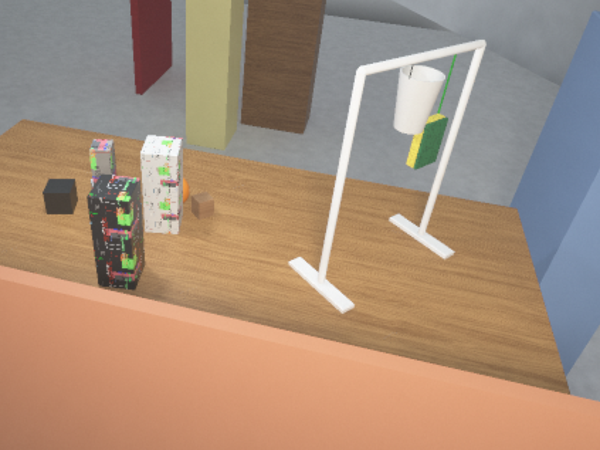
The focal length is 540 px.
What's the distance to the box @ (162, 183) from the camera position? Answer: around 1065 mm
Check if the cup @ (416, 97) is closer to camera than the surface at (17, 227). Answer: yes
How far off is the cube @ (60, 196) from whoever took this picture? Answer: around 1120 mm
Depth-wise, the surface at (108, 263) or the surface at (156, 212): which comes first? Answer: the surface at (108, 263)
